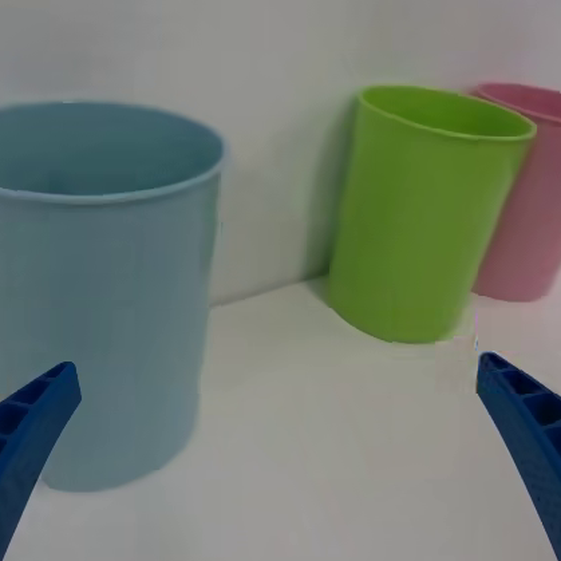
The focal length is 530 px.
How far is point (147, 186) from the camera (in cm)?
39.8
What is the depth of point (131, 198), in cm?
25.7
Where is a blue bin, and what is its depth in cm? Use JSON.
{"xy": [93, 283], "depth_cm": 27.3}
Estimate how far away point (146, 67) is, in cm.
39.8
